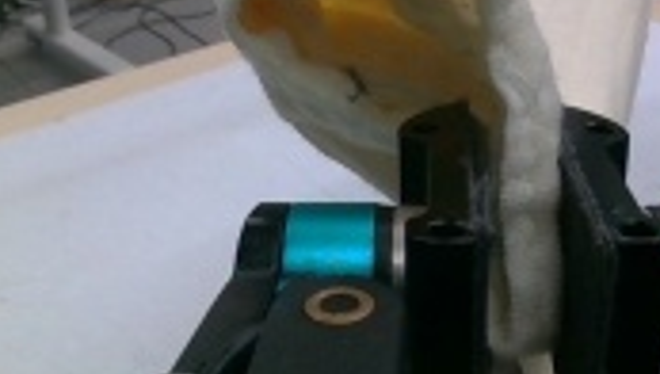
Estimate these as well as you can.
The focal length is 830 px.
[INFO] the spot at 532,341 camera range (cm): 9.3
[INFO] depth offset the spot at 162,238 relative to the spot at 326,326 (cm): 32.3
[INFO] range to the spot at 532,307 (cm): 9.3
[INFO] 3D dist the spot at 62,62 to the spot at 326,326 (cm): 213.3
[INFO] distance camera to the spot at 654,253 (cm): 7.4
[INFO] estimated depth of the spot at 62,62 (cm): 208.0
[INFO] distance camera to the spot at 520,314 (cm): 9.3
